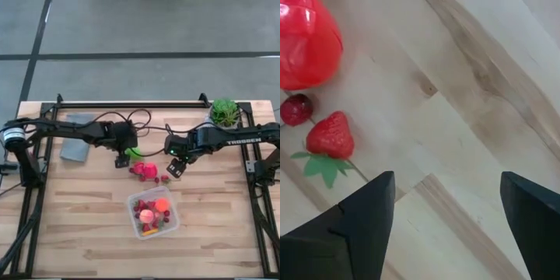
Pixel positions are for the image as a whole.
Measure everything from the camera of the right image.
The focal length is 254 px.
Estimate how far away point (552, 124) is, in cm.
19.3
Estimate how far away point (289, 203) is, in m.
0.197
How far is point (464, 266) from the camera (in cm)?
20.5
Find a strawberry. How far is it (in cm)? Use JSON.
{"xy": [330, 135], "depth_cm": 16.6}
